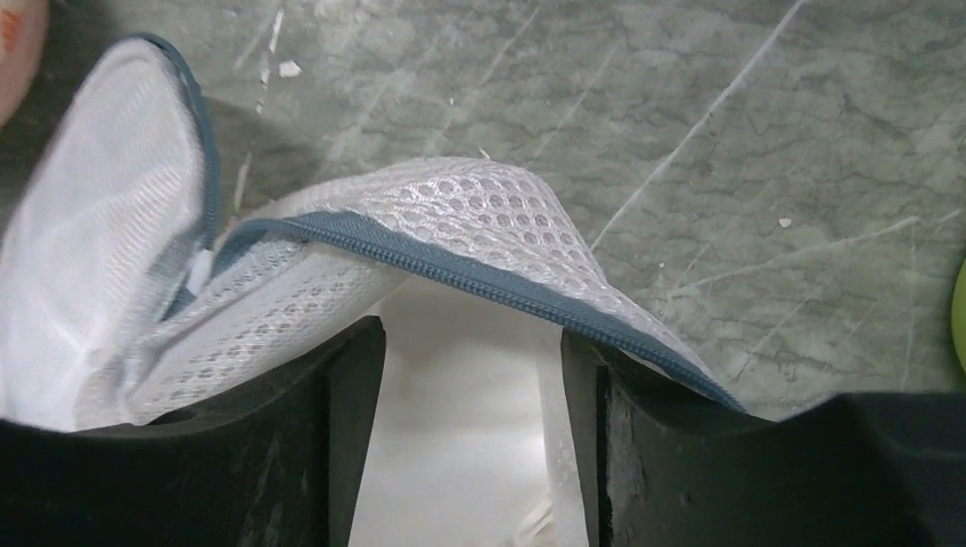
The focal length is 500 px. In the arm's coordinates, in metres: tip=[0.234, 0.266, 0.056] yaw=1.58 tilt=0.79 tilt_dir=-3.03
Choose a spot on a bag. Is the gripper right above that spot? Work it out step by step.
Bag: at (155, 310)
Going straight down, the gripper lands at: (490, 309)
Gap right in the image ≈ -0.083 m
Gap up in the image ≈ 0.010 m
Image right, in the arm's axes = (cos(yaw), sin(yaw)) = (cos(1.58), sin(1.58)) = (-0.009, 1.000)
Image up, in the arm's axes = (-sin(yaw), cos(yaw)) = (-1.000, -0.009)
Move = gap right × image right + gap up × image up = -0.083 × (-0.009, 1.000) + 0.010 × (-1.000, -0.009) = (-0.009, -0.083) m
Target = tip + move = (0.234, 0.266) + (-0.009, -0.083) = (0.225, 0.183) m
Distance to move = √((-0.009)² + (-0.083)²) = 0.083 m
Lined up (within 0.02 m)? 0.083 ≥ 0.02, so no
